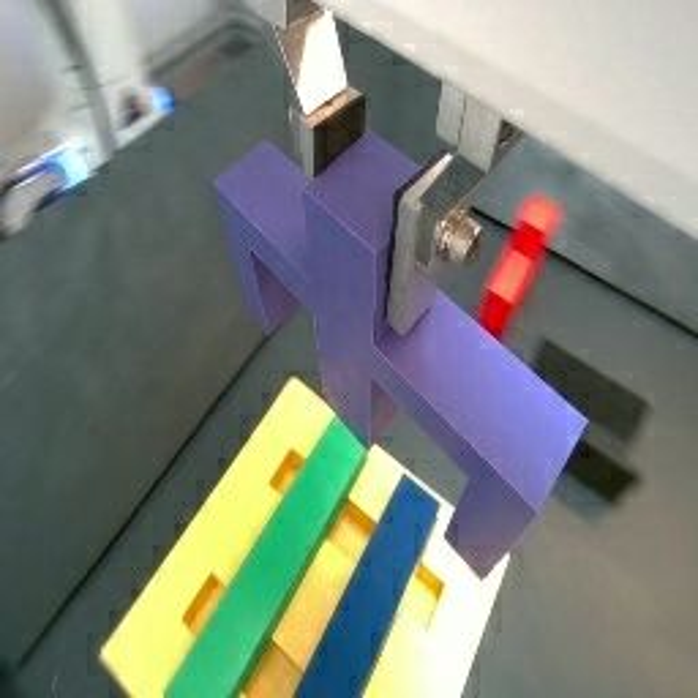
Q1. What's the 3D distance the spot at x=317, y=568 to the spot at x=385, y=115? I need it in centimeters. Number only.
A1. 51.6

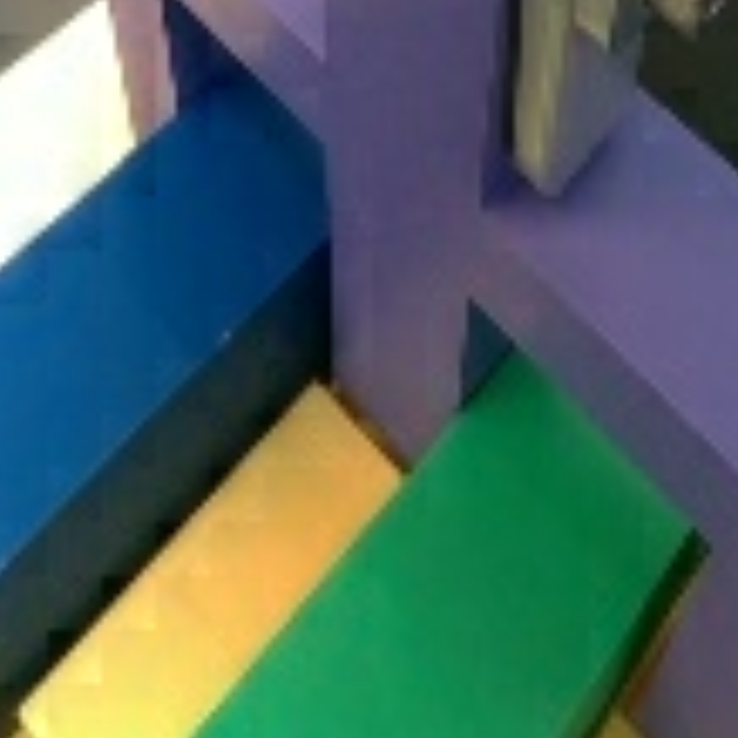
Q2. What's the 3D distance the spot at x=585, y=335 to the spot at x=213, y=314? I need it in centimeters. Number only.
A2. 7.3

